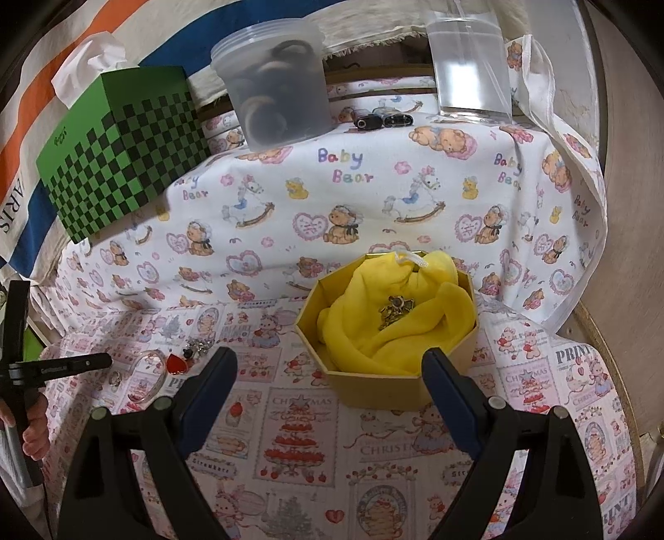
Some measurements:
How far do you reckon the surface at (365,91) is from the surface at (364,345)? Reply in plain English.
They're about 24.5 cm apart.
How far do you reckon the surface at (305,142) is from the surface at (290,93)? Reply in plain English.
They're about 4.3 cm apart.
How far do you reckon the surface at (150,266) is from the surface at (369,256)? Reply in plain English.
They're about 23.6 cm apart.
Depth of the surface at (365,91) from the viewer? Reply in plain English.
21.1 cm or so.
